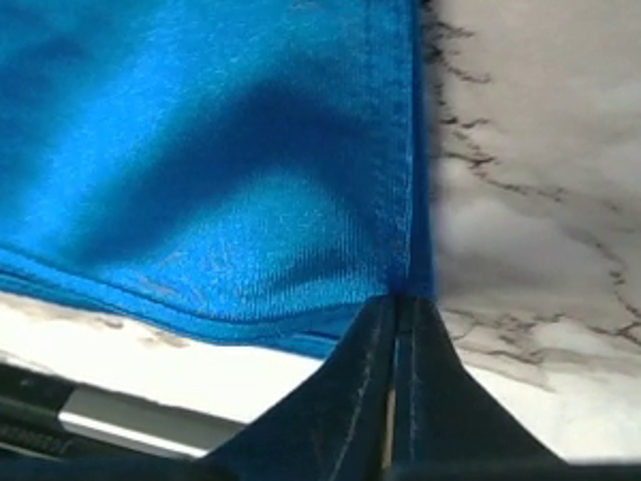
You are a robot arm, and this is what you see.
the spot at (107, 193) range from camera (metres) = 0.16
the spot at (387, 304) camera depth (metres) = 0.14
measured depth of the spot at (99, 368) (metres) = 0.23
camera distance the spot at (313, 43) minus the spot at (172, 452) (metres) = -0.15
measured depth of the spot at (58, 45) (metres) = 0.14
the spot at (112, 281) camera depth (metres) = 0.19
